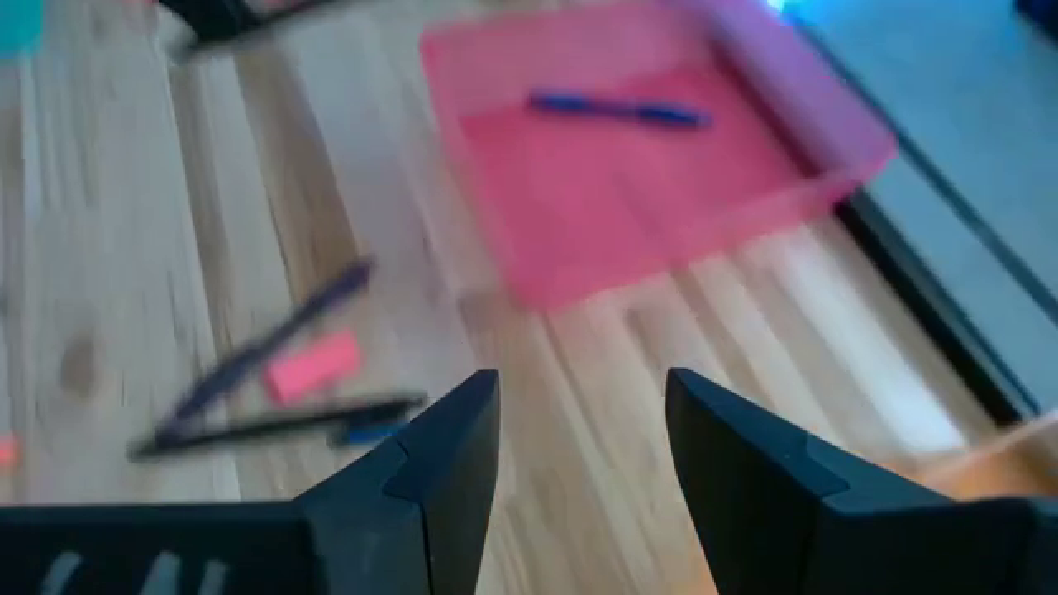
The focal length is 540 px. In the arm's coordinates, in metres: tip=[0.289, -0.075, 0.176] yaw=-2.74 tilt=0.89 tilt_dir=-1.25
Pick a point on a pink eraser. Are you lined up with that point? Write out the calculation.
Pink eraser: pixel (314, 369)
Spot straight below the gripper: (525, 520)
Error right in the picture ≈ -0.116 m
Error up in the picture ≈ 0.073 m
Picture right, in the arm's axes = (cos(yaw), sin(yaw)) = (cos(-2.74), sin(-2.74)) = (-0.920, -0.391)
Picture up, in the arm's axes = (-sin(yaw), cos(yaw)) = (0.391, -0.920)
Move = error right × picture right + error up × picture up = -0.116 × (-0.920, -0.391) + 0.073 × (0.391, -0.920) = (0.135, -0.022) m
Goal = tip + move = (0.289, -0.075) + (0.135, -0.022) = (0.424, -0.097) m
Distance to move = √(0.135² + (-0.022)²) = 0.137 m
Lined up (within 0.02 m)? 0.137 ≥ 0.02, so no
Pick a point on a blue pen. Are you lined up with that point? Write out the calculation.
Blue pen: pixel (655, 113)
Spot straight below the gripper: (525, 520)
Error right in the picture ≈ 0.093 m
Error up in the picture ≈ 0.284 m
Picture right, in the arm's axes = (cos(yaw), sin(yaw)) = (cos(-2.74), sin(-2.74)) = (-0.920, -0.391)
Picture up, in the arm's axes = (-sin(yaw), cos(yaw)) = (0.391, -0.920)
Move = error right × picture right + error up × picture up = 0.093 × (-0.920, -0.391) + 0.284 × (0.391, -0.920) = (0.025, -0.298) m
Goal = tip + move = (0.289, -0.075) + (0.025, -0.298) = (0.314, -0.373) m
Distance to move = √(0.025² + (-0.298)²) = 0.299 m
Lined up (within 0.02 m)? 0.299 ≥ 0.02, so no
